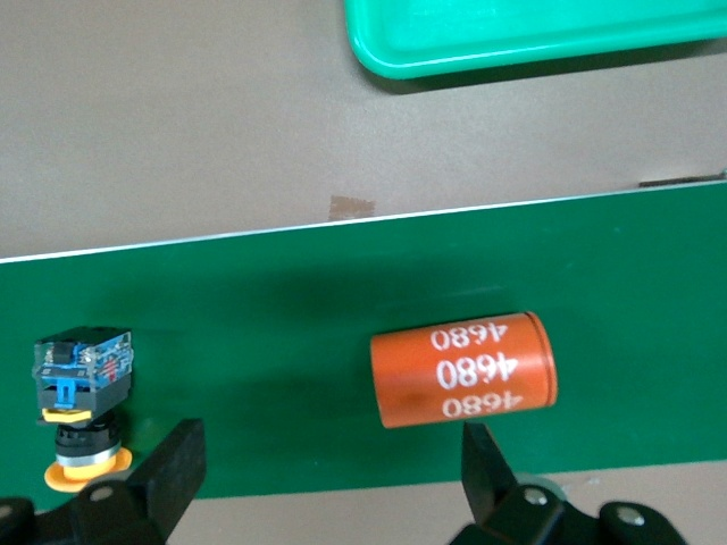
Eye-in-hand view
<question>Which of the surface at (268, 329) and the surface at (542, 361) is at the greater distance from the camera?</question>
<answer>I'd go with the surface at (268, 329).</answer>
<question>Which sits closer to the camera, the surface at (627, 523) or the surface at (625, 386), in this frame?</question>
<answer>I'd say the surface at (627, 523).</answer>
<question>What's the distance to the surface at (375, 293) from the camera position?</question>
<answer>22.9cm or so.</answer>
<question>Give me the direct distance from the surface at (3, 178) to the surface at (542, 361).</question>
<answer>About 36.0cm, straight-line.</answer>
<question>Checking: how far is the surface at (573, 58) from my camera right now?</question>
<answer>Depth: 26.9cm.</answer>
